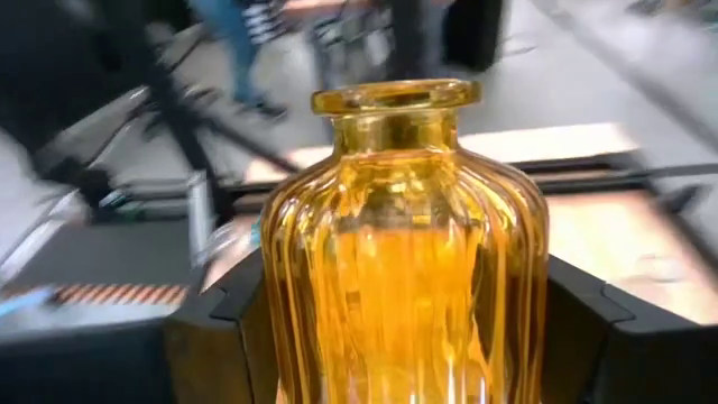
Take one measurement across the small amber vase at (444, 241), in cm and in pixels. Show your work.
Actual size ≈ 6.2 cm
Edge pixels: (261, 241), (546, 241)
Apparent size = 546 − 261 = 285 px
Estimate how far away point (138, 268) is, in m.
0.624
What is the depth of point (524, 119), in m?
2.109
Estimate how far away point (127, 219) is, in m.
0.712
